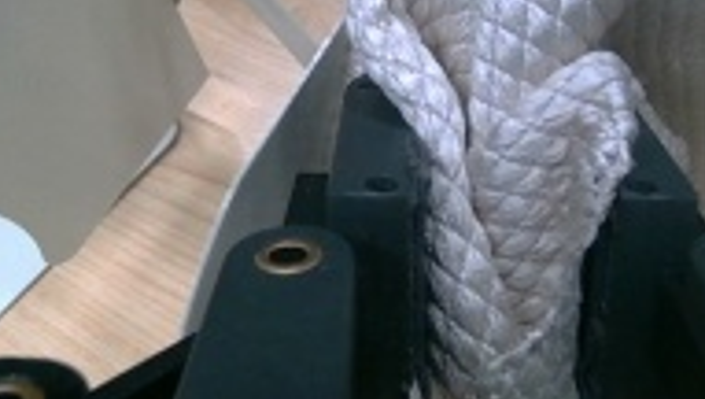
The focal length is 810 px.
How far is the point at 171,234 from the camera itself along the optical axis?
265mm

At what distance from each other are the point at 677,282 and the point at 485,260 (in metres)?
0.019

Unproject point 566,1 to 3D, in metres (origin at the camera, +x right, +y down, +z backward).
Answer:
(0.022, -0.020, -0.079)

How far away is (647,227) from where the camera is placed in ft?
0.251

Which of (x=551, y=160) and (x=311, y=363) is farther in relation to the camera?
(x=551, y=160)

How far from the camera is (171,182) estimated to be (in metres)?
0.273

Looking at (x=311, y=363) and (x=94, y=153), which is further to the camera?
(x=94, y=153)

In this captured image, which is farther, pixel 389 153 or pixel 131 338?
pixel 131 338

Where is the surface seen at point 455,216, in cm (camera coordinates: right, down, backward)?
(1.1, 0.2, -8.3)

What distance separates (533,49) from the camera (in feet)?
0.264

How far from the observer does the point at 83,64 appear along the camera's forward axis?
220 mm

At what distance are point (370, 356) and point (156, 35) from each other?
183 millimetres

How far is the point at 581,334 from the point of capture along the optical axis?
8.5cm

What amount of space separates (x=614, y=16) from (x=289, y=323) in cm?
4.7

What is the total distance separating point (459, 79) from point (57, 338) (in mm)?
204

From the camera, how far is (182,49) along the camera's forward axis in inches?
10.05

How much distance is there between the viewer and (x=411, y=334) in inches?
3.19

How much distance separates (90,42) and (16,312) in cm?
9.4

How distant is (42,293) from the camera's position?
0.865 ft

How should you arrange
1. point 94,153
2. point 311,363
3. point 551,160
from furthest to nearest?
point 94,153 > point 551,160 > point 311,363

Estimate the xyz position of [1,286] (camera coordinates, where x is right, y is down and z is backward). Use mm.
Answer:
(-110, 26, -267)

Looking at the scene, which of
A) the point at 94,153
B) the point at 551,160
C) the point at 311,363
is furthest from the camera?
the point at 94,153
